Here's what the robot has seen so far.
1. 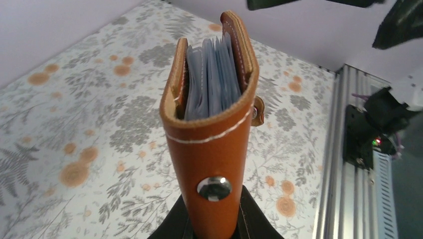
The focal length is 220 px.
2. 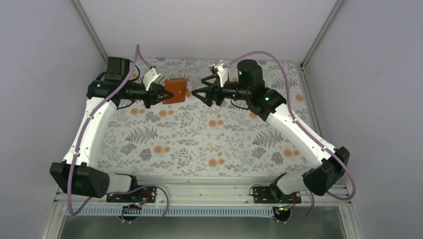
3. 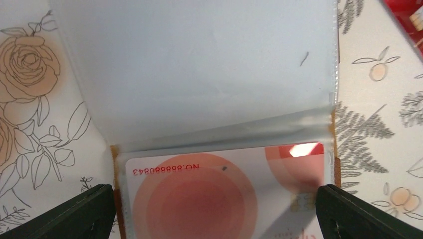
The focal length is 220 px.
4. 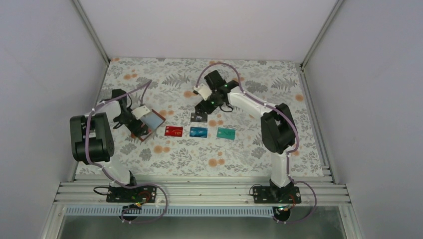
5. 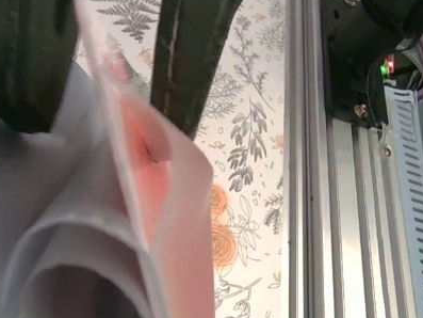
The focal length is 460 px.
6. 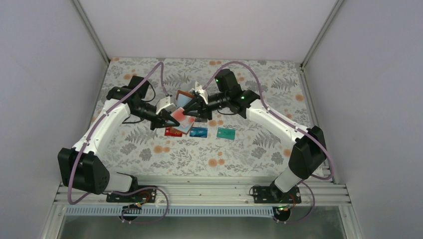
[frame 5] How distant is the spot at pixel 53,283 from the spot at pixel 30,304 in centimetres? 0.4
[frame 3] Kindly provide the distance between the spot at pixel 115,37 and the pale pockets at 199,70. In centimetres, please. 3.9
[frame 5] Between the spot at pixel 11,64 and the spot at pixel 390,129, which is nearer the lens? spot at pixel 11,64
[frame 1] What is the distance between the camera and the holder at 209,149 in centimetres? 4.0
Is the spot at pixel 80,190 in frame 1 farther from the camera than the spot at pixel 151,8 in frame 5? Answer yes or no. no
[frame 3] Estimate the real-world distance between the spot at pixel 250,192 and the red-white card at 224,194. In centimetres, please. 1.1
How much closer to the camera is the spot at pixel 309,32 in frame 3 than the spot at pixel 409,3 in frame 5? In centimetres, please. 34.4
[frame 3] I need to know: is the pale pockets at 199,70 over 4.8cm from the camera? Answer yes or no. yes
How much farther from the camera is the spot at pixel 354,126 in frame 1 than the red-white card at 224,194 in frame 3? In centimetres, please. 45.5
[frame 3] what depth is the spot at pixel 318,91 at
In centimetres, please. 10.1
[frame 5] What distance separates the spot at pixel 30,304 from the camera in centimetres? 6.1
